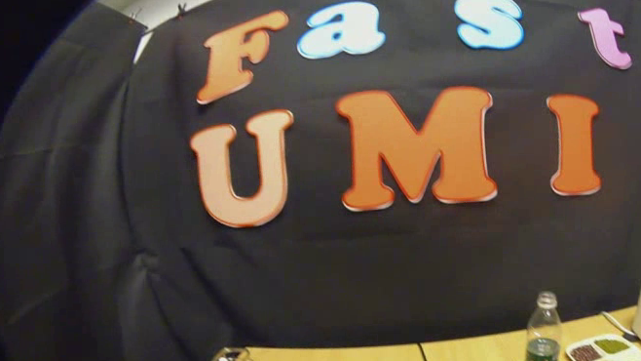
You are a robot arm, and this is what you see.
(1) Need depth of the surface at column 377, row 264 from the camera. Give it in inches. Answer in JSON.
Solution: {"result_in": 27.8}
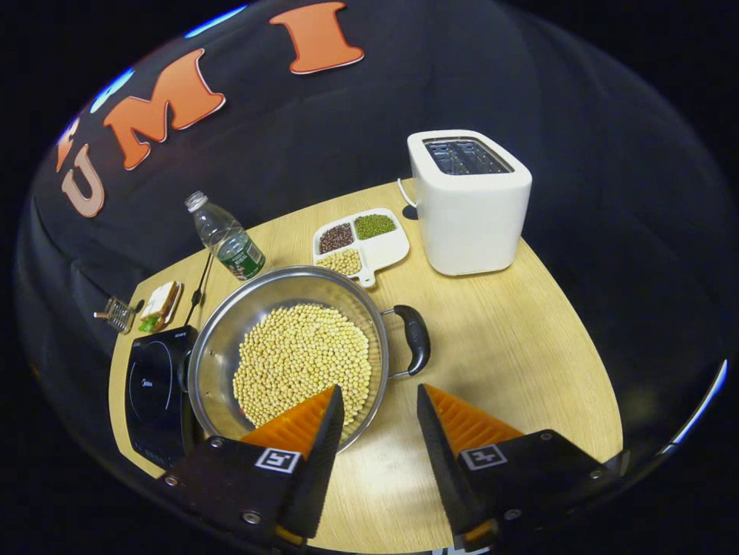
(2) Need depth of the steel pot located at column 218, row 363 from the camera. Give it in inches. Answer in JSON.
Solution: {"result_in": 11.1}
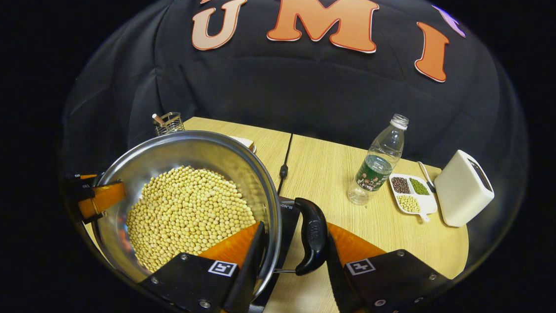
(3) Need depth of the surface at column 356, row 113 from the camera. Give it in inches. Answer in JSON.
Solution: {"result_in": 20.1}
